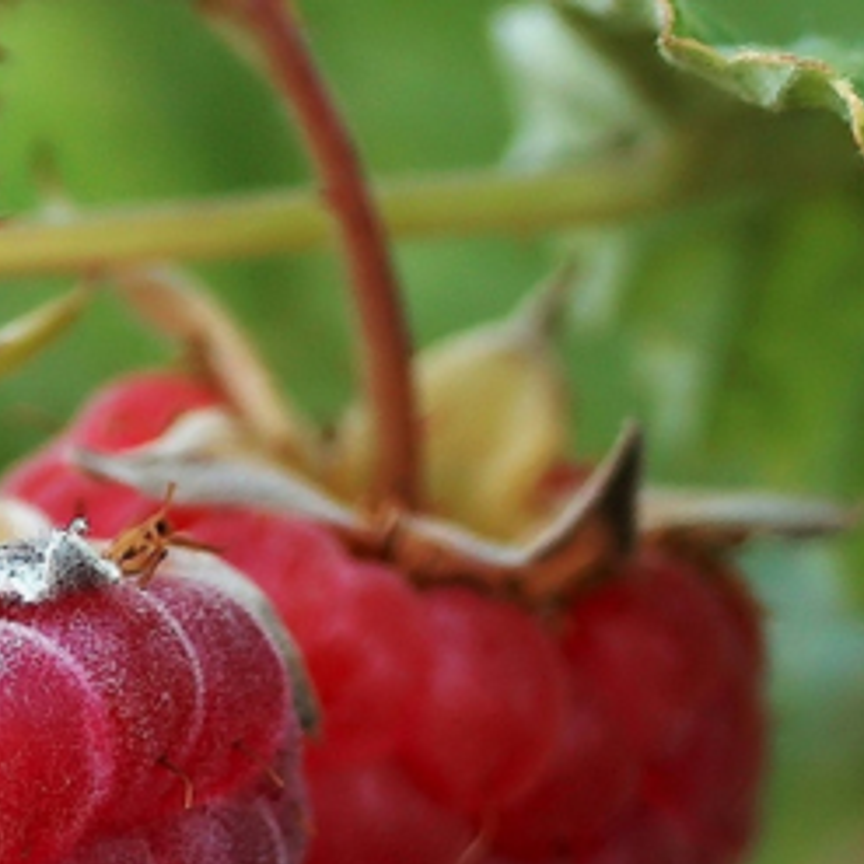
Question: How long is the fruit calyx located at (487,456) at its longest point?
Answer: I make the fruit calyx located at (487,456) about 1.9 cm.

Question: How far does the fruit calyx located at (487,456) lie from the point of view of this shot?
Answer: 9.4 cm or so.

